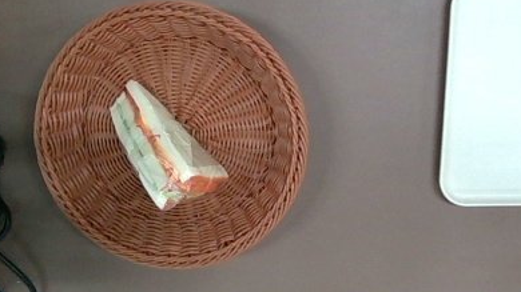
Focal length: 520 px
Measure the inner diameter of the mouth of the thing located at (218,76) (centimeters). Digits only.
27.5
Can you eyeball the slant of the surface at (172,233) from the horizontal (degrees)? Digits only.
44
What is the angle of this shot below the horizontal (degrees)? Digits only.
77
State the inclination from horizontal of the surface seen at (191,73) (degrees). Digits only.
2
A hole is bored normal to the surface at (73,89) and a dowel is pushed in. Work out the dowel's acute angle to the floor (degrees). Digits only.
34
